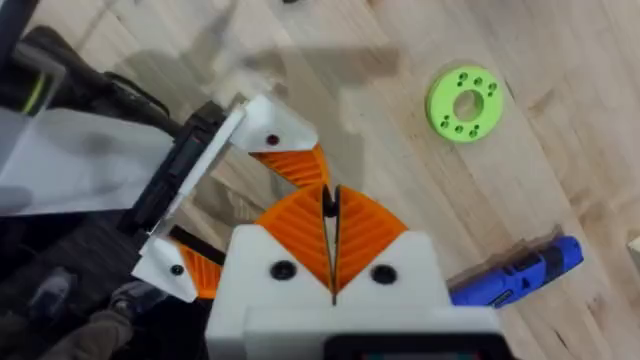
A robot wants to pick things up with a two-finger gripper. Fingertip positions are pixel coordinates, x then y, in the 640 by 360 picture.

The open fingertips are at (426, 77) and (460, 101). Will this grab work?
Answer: Yes

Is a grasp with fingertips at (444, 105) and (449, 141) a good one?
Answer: No

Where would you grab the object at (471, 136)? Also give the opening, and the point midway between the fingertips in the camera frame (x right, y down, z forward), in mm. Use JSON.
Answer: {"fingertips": [[436, 138], [452, 62]], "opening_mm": 90, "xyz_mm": [142, -86, 436]}

